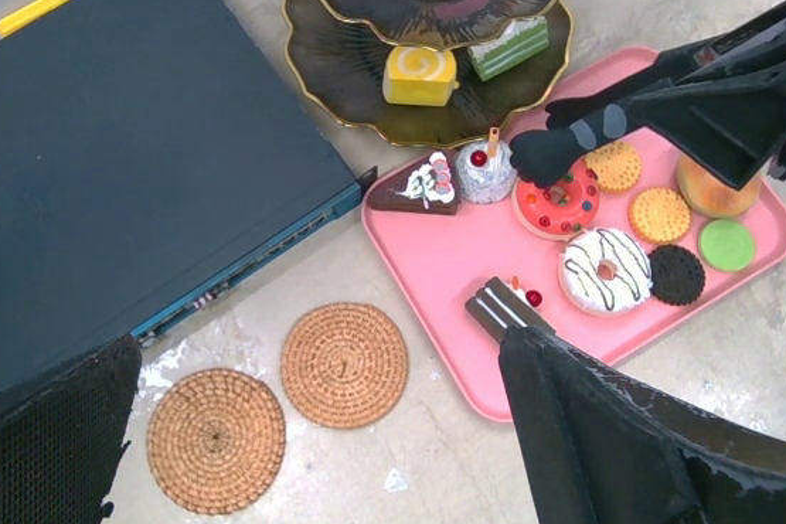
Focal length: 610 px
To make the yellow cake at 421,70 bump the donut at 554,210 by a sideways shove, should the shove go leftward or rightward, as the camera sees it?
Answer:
Rightward.
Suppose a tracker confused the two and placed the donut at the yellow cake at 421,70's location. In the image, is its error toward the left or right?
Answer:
Left.
